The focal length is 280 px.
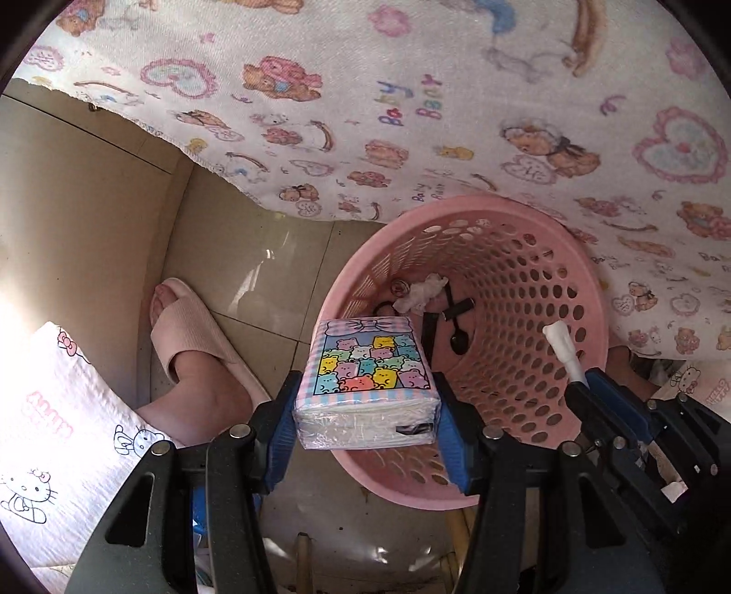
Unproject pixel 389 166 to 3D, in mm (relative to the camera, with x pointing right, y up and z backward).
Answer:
(16, 82, -151)

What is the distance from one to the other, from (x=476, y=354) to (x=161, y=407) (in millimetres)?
406

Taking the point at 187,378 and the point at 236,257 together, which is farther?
the point at 236,257

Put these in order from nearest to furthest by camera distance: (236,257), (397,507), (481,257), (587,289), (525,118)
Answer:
(525,118) → (587,289) → (481,257) → (236,257) → (397,507)

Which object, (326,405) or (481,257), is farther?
(481,257)

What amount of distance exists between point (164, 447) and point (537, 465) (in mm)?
112

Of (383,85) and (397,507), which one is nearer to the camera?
(383,85)

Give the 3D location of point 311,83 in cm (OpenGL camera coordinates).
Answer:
(-1.8, 7.7, -7.4)

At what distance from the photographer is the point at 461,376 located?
372 mm

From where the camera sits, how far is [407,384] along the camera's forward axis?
0.100 meters

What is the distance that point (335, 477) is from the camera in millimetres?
411

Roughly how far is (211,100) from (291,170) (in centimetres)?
10.7

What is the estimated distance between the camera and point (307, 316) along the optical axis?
383mm

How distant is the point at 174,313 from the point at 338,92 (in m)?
0.361

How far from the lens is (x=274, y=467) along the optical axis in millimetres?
71

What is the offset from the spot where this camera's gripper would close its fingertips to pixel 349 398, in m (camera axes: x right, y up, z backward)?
(-0.005, 0.002, 0.035)

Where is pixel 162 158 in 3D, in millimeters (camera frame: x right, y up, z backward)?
(-269, 196, -266)

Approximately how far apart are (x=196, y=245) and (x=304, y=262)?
175 millimetres

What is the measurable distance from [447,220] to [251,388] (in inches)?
13.46

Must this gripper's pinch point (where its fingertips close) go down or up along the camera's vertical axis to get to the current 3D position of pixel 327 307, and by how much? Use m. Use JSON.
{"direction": "up", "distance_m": 0.033}

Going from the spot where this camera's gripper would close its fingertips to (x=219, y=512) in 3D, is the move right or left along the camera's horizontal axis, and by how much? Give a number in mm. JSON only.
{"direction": "left", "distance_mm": 32}

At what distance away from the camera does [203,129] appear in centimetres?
12.1

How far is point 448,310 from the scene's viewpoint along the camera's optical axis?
0.379 m

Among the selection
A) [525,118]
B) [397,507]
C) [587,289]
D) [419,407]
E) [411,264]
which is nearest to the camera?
[525,118]

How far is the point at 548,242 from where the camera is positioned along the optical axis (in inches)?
7.02

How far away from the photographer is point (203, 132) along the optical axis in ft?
0.413

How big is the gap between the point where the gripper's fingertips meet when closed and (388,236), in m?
0.082
